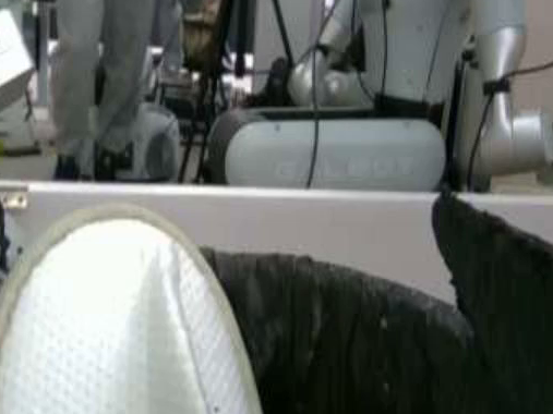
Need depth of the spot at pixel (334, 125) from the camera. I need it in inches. 46 in
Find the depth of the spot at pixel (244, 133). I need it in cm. 111 cm
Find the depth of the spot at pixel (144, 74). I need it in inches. 83 in
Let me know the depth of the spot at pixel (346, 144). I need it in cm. 116 cm
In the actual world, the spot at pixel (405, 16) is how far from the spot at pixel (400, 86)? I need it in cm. 11 cm
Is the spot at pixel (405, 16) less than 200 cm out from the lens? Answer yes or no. yes
